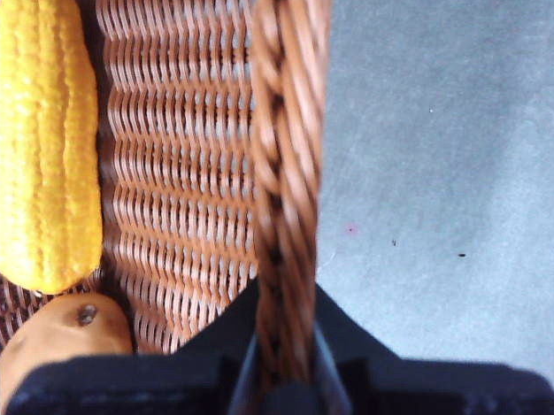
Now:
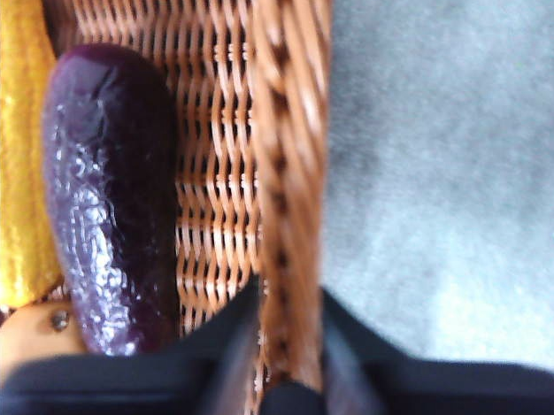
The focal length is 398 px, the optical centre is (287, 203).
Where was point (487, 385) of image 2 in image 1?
on the gripper
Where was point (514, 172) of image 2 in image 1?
[416, 87]
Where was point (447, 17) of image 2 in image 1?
[393, 30]
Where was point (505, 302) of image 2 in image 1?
[413, 141]
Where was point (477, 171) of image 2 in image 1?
[403, 87]
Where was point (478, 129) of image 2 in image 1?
[403, 71]
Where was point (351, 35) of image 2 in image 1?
[358, 33]
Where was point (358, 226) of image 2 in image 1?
[355, 112]
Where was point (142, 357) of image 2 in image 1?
on the gripper
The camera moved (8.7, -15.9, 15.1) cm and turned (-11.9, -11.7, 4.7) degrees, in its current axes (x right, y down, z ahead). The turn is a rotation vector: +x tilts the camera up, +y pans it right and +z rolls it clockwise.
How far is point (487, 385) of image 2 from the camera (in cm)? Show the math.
Same point in image 1: it moves with the camera, so can't triangulate
Depth ~ 5.5 cm
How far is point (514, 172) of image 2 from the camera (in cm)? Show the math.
Same point in image 1: (416, 87)
Lens distortion: small
Without the rotation = (416, 87) rotated by (11.9, 11.7, -4.7) degrees = (516, -44)
Shift in y = -44 - 172 = -216 px
Pixels from centre = -44 - 203 = -247 px
Depth = (focal length * move down - pixels from centre * move ahead) / shift = (398 * (-15.9) - (-247) * 15.1) / (-216) = (-6328.2 - (-3729.7)) / (-216) = -2598.5 / (-216) = 12.0 cm
